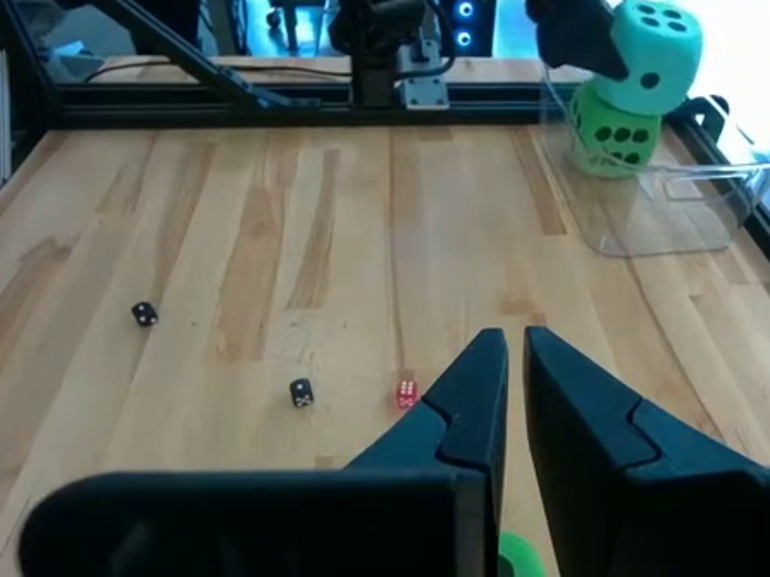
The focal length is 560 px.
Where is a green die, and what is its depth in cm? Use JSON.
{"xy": [617, 135], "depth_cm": 55.7}
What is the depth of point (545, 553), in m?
0.325
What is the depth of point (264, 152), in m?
0.606
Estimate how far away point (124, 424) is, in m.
0.367
